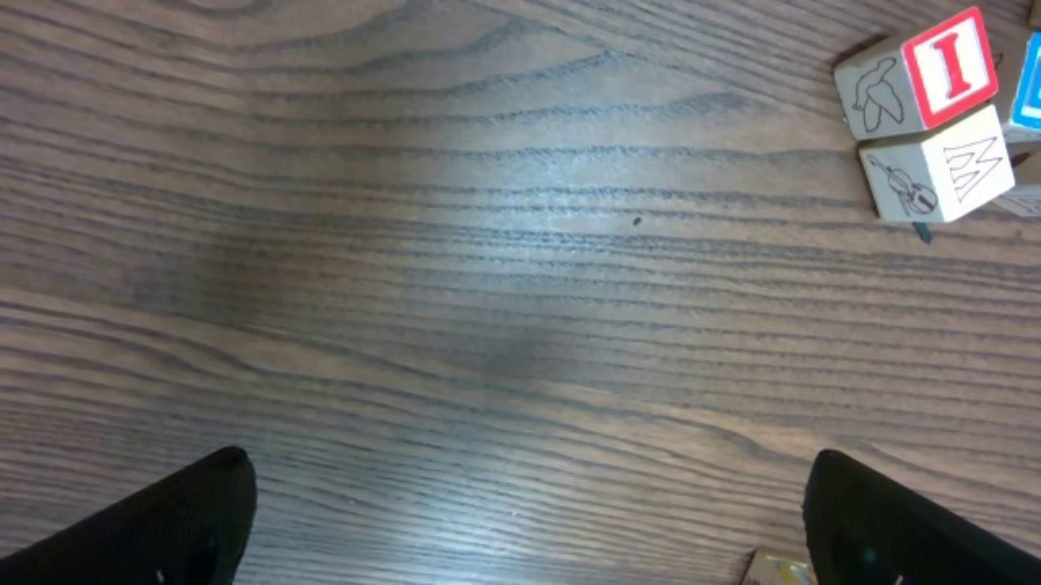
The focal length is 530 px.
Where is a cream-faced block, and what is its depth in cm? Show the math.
Location: (937, 171)
Edge pixels: (928, 134), (954, 218)
Apparent span = √((954 - 928)² + (218 - 134)²) = 88 px
Real span ≈ 3.1 cm
Depth = focal length × real span / apparent span = 530 × 3.1 / 88 = 18.7 cm
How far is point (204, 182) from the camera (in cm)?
16.8
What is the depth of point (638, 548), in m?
0.218
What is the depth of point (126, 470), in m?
0.179
